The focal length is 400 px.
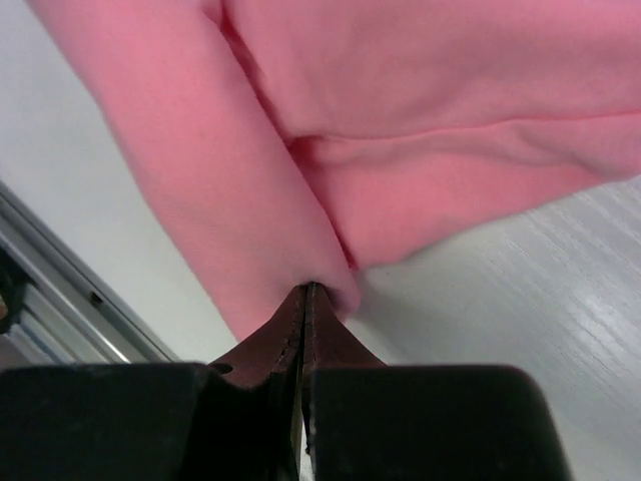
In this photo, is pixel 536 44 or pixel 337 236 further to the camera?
pixel 337 236

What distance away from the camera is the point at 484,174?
11.2 centimetres

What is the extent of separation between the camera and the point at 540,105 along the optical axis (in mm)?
99

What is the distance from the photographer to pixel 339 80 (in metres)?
0.12

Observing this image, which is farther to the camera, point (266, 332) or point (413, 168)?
point (413, 168)

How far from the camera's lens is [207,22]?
119 mm

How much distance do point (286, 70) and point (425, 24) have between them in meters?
0.04

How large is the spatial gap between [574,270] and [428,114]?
6.3cm

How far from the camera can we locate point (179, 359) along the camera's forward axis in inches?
8.56

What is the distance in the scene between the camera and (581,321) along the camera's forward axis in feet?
0.39

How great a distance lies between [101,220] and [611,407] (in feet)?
0.76

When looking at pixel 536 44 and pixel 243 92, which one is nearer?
pixel 536 44

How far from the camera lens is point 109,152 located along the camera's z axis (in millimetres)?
183

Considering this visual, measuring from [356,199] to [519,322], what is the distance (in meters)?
0.07

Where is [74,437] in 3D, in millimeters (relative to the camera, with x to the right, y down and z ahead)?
(-19, 15, 31)

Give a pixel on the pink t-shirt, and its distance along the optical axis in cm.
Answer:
(401, 120), 11.5 cm

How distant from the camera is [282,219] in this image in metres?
0.13

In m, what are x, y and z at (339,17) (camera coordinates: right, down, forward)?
(0.005, -0.062, 0.108)
